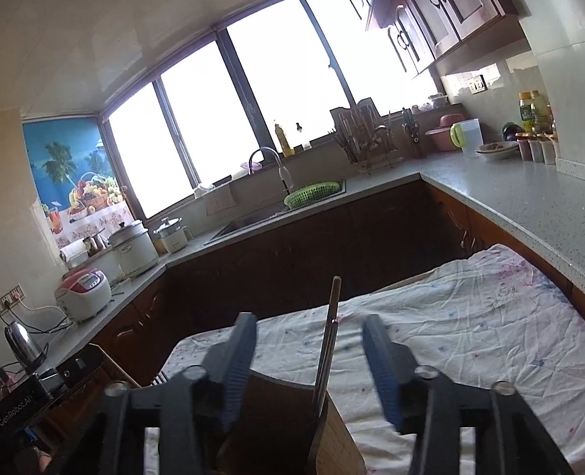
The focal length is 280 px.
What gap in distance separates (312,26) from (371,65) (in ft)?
1.575

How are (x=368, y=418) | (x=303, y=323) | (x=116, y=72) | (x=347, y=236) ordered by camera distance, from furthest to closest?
(x=116, y=72) → (x=347, y=236) → (x=303, y=323) → (x=368, y=418)

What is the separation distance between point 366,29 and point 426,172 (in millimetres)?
1030

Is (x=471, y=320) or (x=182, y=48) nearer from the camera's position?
(x=471, y=320)

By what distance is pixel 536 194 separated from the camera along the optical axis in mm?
423

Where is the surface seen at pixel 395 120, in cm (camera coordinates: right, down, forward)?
(58.1, -67.3, 140.5)

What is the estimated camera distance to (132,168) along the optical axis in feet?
6.488

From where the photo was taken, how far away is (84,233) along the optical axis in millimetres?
1528

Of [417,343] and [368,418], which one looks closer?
[368,418]

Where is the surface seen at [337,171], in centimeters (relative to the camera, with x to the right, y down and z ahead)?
(25.9, -38.9, 157.5)

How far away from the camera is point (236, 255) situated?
133.4cm

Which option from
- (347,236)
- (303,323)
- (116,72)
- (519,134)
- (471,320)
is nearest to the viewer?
(471,320)

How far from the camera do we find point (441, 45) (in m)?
0.772

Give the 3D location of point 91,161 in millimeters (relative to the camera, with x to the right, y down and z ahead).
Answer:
(-1602, -615, 1707)

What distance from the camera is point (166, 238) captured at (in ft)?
5.165

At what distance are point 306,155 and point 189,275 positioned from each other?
95.8 centimetres

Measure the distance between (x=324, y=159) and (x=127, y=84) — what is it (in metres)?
1.737

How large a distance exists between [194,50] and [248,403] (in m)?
2.143

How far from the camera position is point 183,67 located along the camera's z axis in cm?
164.2

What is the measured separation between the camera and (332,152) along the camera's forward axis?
5.115ft

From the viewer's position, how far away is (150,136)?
1.864m

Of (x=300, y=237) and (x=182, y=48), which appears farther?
(x=182, y=48)

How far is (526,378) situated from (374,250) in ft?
3.308
